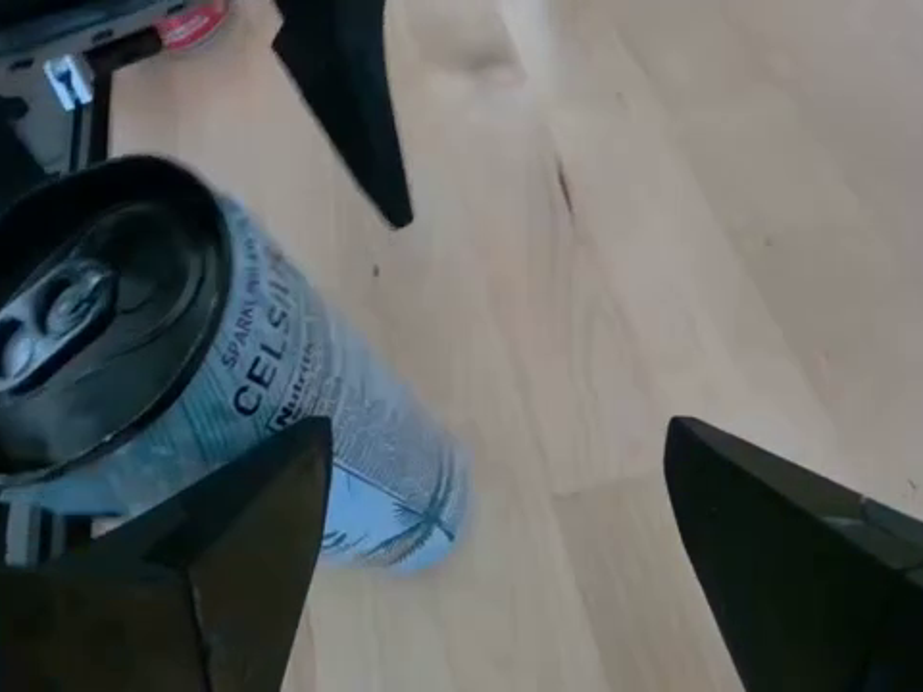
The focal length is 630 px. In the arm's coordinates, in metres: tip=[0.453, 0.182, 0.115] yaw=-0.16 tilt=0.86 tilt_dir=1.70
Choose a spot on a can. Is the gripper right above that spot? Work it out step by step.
Can: at (139, 343)
Going straight down, the gripper lands at: (584, 543)
Gap right in the image ≈ -0.043 m
Gap up in the image ≈ 0.008 m
Image right, in the arm's axes = (cos(yaw), sin(yaw)) = (cos(-0.16), sin(-0.16)) = (0.987, -0.159)
Image up, in the arm's axes = (-sin(yaw), cos(yaw)) = (0.159, 0.987)
Move = gap right × image right + gap up × image up = -0.043 × (0.987, -0.159) + 0.008 × (0.159, 0.987) = (-0.041, 0.015) m
New position = tip + move = (0.453, 0.182) + (-0.041, 0.015) = (0.412, 0.197) m
Length of the move = √((-0.041)² + 0.015²) = 0.044 m
Lined up (within 0.02 m)? 0.044 ≥ 0.02, so no
